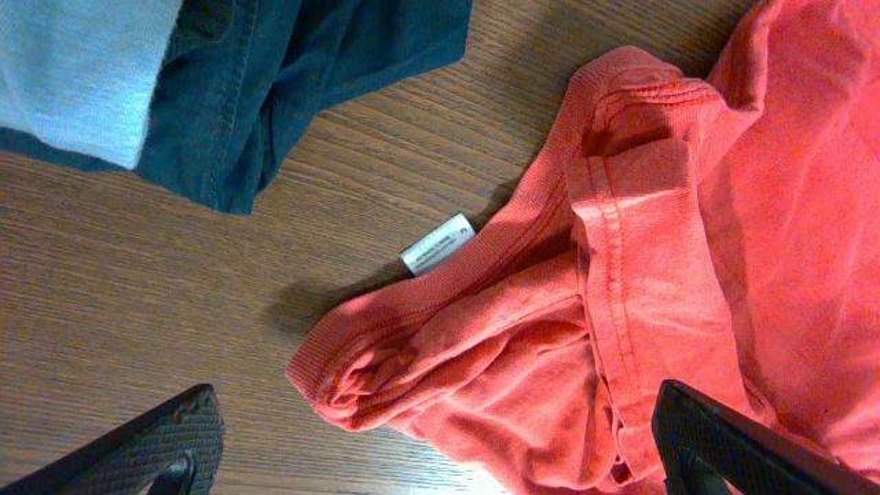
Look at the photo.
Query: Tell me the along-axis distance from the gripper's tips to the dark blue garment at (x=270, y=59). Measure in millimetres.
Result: about 79 millimetres
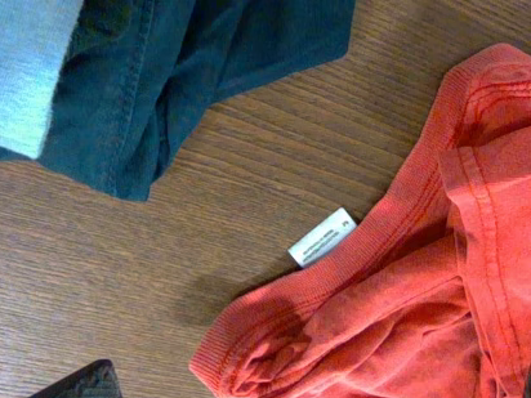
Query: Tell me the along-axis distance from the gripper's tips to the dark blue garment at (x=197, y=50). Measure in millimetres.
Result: about 86 millimetres
